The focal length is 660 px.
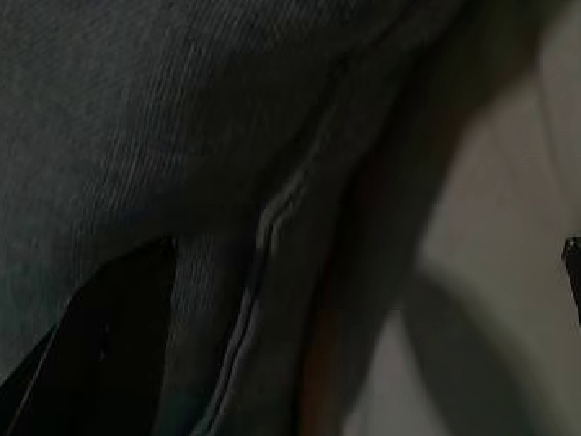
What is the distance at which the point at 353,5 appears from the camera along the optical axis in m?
0.096

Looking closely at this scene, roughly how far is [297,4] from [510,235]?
6.8cm

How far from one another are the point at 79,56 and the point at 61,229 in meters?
0.030

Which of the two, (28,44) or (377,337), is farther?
(377,337)

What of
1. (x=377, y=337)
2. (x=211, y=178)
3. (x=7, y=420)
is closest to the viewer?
(x=7, y=420)

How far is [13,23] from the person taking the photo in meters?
0.107

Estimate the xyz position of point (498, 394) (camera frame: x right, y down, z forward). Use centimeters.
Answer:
(4.4, 3.7, 14.2)

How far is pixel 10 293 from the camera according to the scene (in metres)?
0.125

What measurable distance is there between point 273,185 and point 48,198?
0.156 ft

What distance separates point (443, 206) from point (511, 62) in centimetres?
4.1

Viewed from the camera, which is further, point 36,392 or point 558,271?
point 558,271

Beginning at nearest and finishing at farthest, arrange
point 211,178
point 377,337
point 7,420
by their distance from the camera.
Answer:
point 7,420
point 211,178
point 377,337

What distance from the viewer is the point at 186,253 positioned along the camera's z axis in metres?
0.127

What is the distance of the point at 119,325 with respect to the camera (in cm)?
8.9

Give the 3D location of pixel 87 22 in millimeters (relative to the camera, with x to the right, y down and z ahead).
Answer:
(-30, -29, 97)

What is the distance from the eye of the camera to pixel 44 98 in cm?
10.5

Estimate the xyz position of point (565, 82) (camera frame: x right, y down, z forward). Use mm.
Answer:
(49, -24, 115)

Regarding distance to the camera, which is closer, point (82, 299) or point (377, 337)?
point (82, 299)

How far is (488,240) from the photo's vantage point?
0.141 metres

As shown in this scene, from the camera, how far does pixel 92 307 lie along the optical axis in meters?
0.090

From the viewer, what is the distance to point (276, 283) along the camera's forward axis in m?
0.165

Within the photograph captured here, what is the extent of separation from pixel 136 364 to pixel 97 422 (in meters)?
0.013
